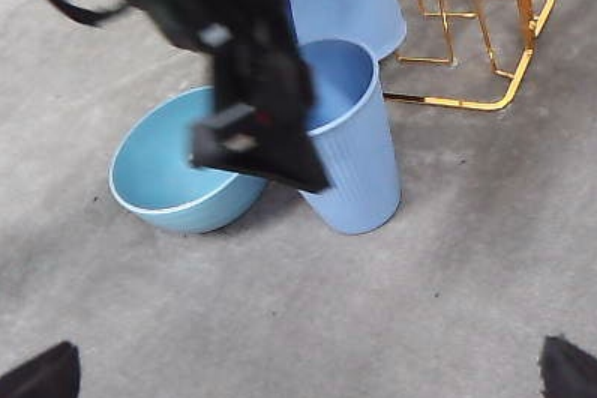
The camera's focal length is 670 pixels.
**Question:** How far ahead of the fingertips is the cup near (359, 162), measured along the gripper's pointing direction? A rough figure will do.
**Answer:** about 264 mm

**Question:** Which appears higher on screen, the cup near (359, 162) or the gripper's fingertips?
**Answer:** the cup near (359, 162)

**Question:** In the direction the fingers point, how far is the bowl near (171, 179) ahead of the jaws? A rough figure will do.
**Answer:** about 380 mm

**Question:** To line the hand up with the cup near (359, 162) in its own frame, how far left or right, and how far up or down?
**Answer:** 28 mm to the right / 48 mm down

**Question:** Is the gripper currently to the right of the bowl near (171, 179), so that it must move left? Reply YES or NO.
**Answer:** YES

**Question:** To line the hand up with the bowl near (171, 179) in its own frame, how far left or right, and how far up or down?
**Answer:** 105 mm to the left / 99 mm down

